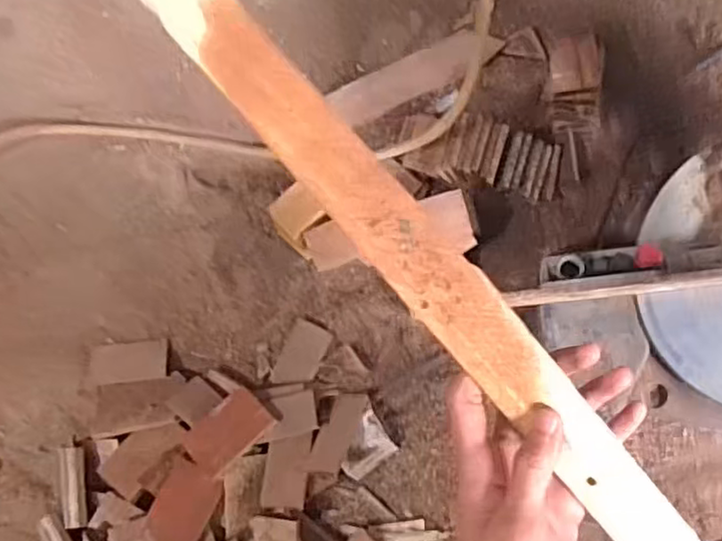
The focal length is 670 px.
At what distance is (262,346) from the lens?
2.129ft

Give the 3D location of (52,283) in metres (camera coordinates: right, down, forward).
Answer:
(-0.284, 0.020, 0.708)

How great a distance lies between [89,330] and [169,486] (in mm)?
184

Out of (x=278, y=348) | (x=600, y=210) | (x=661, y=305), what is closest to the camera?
(x=661, y=305)

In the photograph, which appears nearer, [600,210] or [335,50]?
[600,210]

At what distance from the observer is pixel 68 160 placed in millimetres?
708

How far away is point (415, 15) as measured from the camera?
0.656m

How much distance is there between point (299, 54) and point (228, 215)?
16.0 centimetres

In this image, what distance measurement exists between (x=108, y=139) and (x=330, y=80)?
0.696ft

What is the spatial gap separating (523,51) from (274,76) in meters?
0.375

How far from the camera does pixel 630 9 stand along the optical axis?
0.590 meters

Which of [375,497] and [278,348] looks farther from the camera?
[278,348]

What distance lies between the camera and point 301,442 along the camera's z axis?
58.9 centimetres

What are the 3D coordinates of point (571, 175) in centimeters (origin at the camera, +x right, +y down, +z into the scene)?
(18.1, -7.8, 56.4)

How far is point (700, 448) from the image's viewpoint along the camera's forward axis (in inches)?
19.92

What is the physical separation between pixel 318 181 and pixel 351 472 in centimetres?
33.9

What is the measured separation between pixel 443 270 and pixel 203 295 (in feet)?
1.305

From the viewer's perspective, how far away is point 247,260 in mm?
666

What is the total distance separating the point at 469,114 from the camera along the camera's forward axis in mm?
586

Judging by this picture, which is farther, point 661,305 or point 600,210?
point 600,210

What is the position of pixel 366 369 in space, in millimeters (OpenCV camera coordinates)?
(8, 92, 608)

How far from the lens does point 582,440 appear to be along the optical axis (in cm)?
33.1

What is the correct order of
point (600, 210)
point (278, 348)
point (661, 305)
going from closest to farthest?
point (661, 305) < point (600, 210) < point (278, 348)
